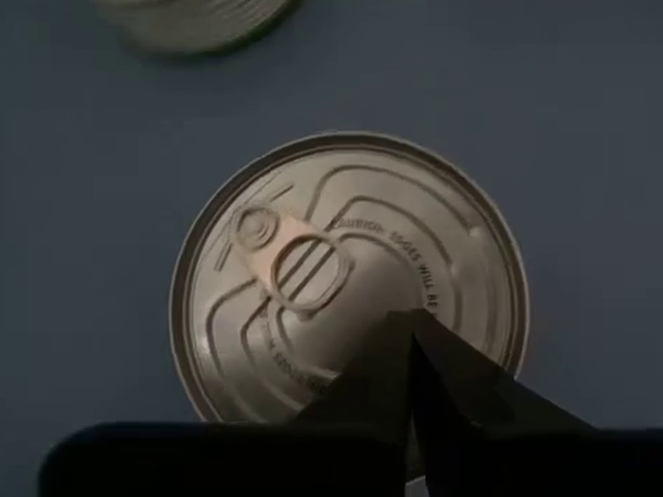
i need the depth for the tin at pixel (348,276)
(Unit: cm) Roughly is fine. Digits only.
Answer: 12
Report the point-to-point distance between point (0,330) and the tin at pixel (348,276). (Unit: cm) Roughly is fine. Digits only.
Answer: 11
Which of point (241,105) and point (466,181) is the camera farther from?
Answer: point (241,105)
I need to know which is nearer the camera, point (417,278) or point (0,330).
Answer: point (417,278)
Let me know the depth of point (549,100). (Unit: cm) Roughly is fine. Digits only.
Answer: 13
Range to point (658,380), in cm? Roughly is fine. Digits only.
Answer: 11
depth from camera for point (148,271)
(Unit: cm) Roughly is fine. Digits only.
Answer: 14
